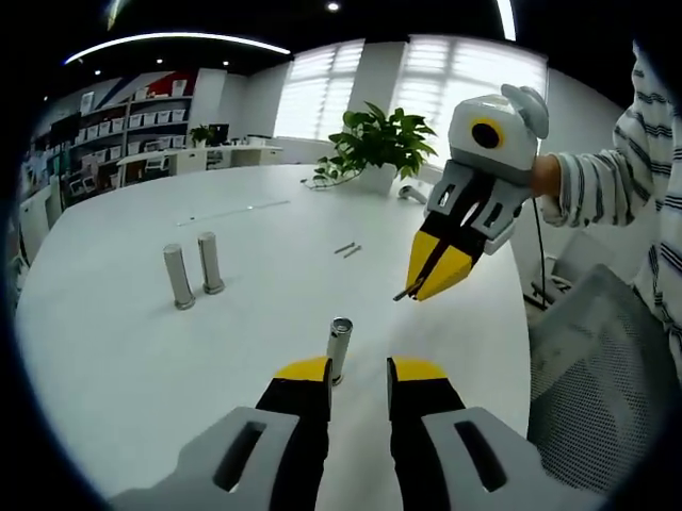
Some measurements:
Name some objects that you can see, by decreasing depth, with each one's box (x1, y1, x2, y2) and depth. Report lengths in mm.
1. computer monitor: [209, 123, 229, 147]; 2629 mm
2. green potted plant: [190, 125, 213, 148]; 2204 mm
3. green potted plant: [311, 102, 436, 195]; 736 mm
4. silver metal cylinder: [198, 232, 225, 295]; 211 mm
5. silver metal cylinder: [163, 244, 195, 310]; 179 mm
6. silver metal cylinder: [327, 317, 353, 385]; 133 mm

